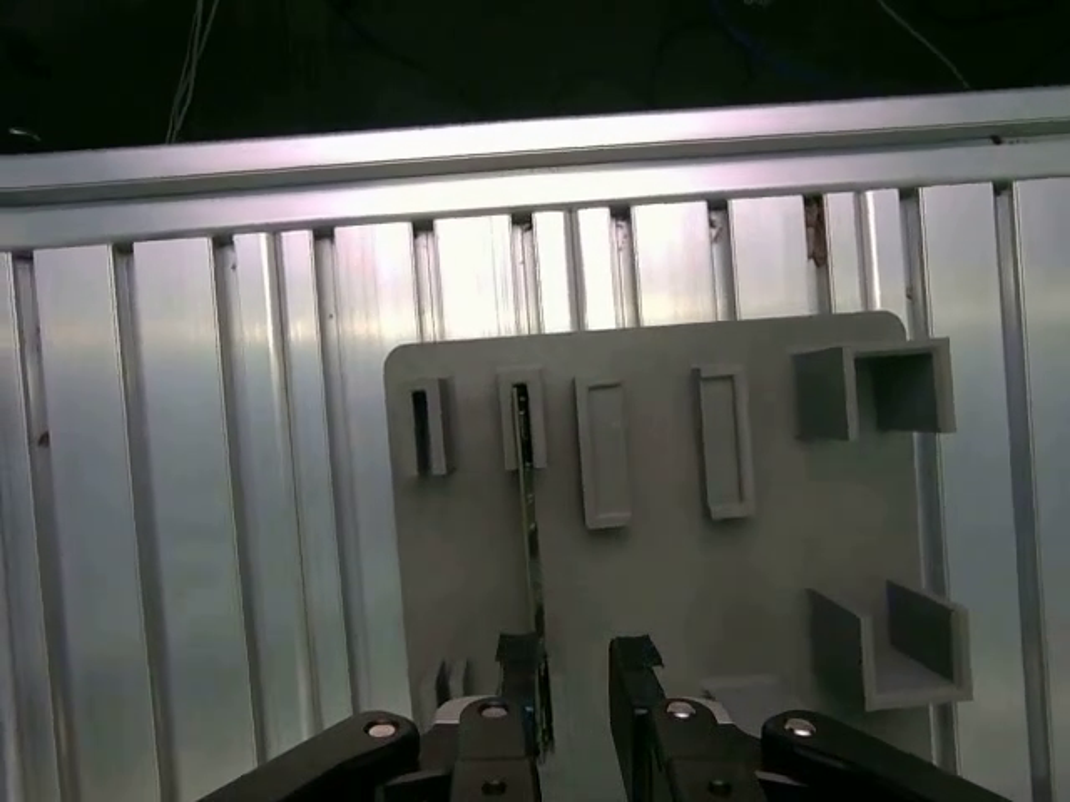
Please tell me the depth of the grey holder block @ (900, 655) as seen from the camera. I need it in millimetres. Leave out the unit.
250
I'm about to grab the grey holder block @ (900, 655). How wide is it? I need it in millimetres. Leave out the unit.
55
Give the depth of the grey holder plate relative to the camera. I need it in millimetres. Leave out the unit.
260
